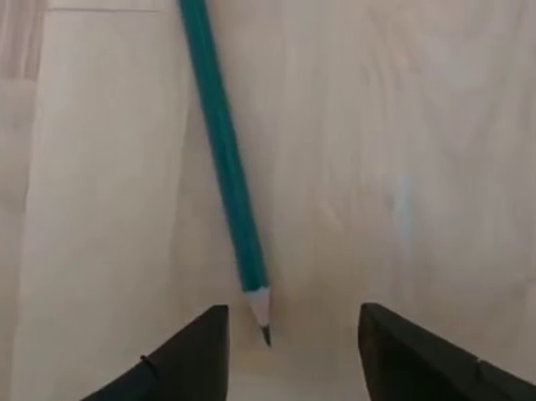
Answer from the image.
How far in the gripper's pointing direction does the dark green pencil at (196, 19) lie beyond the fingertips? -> approximately 3.7 cm
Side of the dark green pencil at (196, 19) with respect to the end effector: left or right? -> left
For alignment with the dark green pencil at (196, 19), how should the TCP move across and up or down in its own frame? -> left by 2.5 cm / up by 7.2 cm
